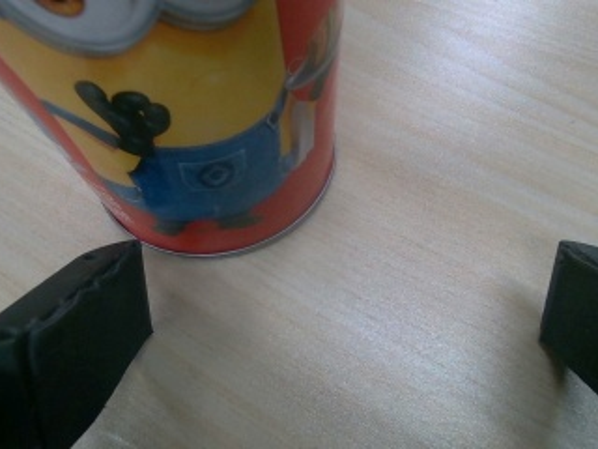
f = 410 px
1. Which of these is closer to the viewer: the spot at pixel column 597, row 75 or the spot at pixel column 255, row 294?
the spot at pixel column 255, row 294
2. Distance, the spot at pixel column 427, row 144 to the spot at pixel column 597, row 75?
about 2.7 inches
3. What's the camera's distance to the spot at pixel column 260, row 113?
about 2.6 inches
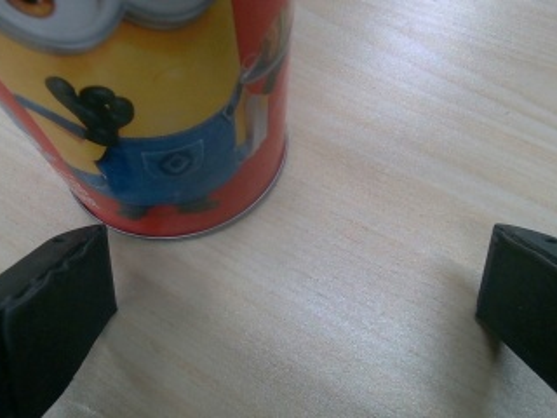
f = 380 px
4. Which of these is closer to the viewer: the spot at pixel column 516, row 216 or the spot at pixel column 483, row 68?
the spot at pixel column 516, row 216
5. Distance, the spot at pixel column 489, row 281 to the spot at pixel column 352, row 60?
about 3.6 inches
6. What's the camera's distance to the spot at pixel column 352, row 60?
about 5.5 inches
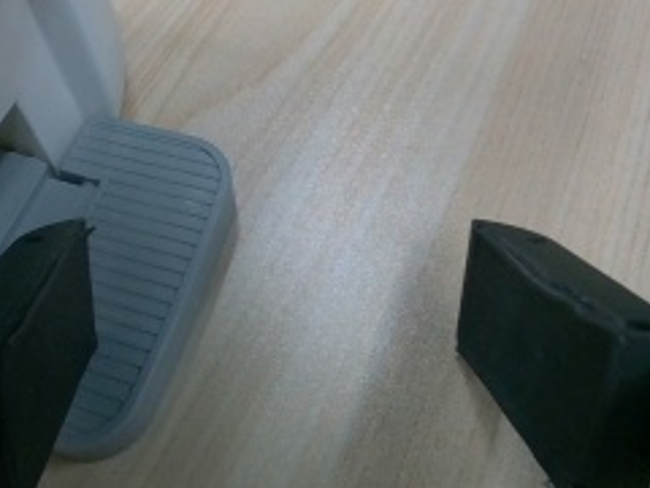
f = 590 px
7. Which of these is closer to the viewer: the spot at pixel column 502, row 177 or the spot at pixel column 125, row 445?
the spot at pixel column 125, row 445
8. Distance, the spot at pixel column 480, row 172 to the spot at pixel column 635, row 123?
about 1.4 inches
9. What's the camera's distance to the spot at pixel column 480, row 172?
about 5.2 inches
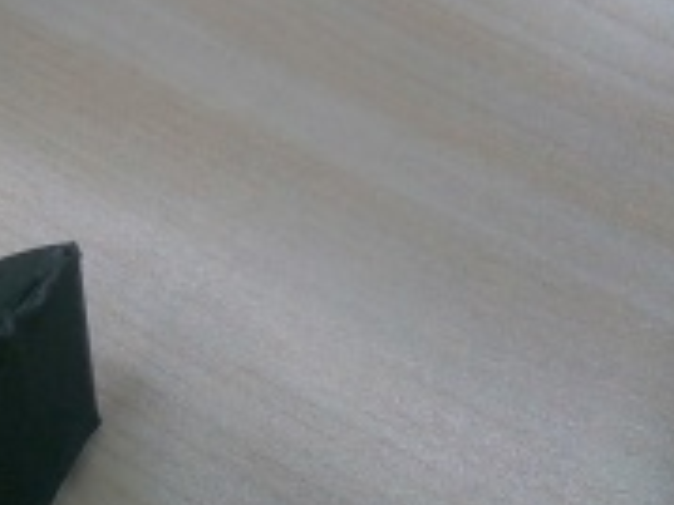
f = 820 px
10. Which of these is closer to the viewer: the spot at pixel column 9, row 299 or the spot at pixel column 171, row 288?
the spot at pixel column 9, row 299
11. Distance, the spot at pixel column 544, row 137 to the spot at pixel column 137, row 499?
about 3.0 inches
12. What's the camera's distance to the spot at pixel column 645, row 216?
about 4.5 inches
